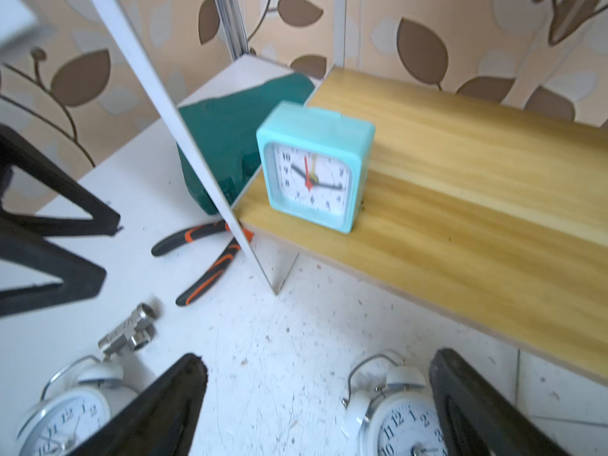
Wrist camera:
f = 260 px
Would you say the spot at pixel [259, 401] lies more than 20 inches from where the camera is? no
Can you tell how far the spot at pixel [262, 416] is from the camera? 10.2 inches
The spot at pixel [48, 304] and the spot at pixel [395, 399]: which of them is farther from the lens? the spot at pixel [395, 399]
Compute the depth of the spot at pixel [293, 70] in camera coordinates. 23.0 inches
